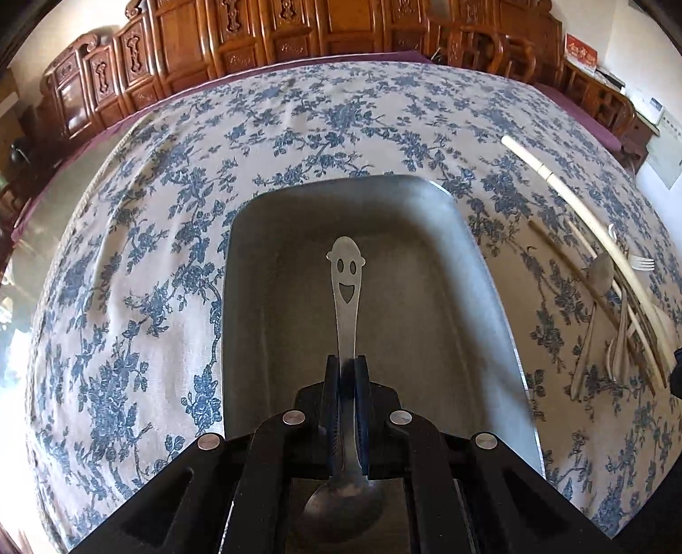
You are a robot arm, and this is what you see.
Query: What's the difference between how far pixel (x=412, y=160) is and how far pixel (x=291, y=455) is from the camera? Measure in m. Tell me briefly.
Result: Close to 0.180 metres.
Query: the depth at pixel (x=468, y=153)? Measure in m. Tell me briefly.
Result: Roughly 0.256 metres.
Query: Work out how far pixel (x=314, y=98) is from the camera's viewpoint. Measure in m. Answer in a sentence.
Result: Pixel (x=314, y=98) sits about 0.338 metres away.
